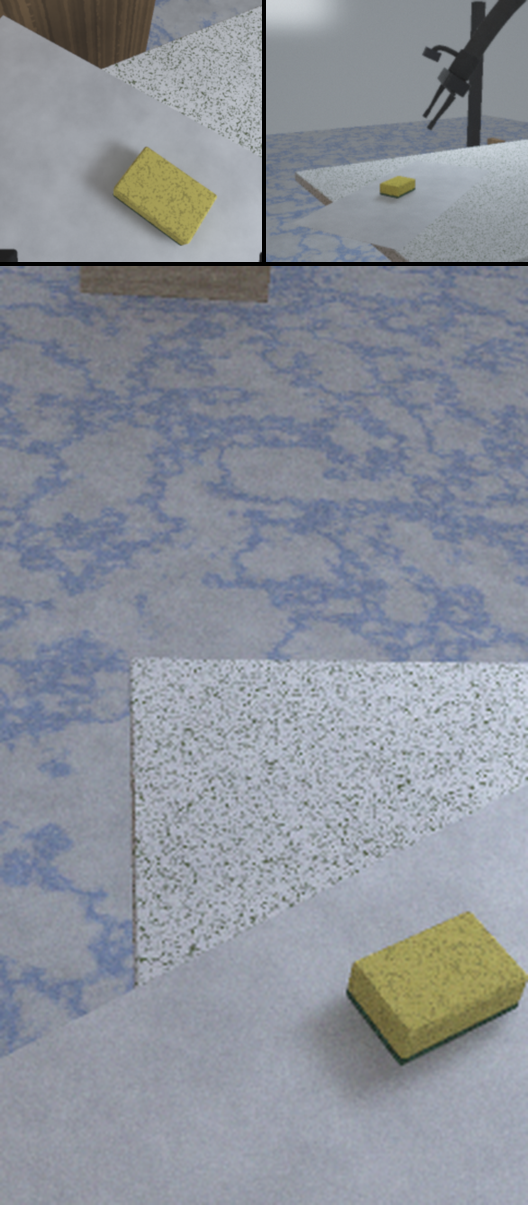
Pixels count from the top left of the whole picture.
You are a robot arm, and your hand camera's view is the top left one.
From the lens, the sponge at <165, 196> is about 0.32 metres away.
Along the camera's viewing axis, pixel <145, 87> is 0.40 metres out.
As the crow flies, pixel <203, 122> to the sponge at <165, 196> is 0.12 metres.
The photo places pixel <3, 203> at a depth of 0.34 metres.
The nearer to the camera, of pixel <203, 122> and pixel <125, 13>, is pixel <203, 122>.
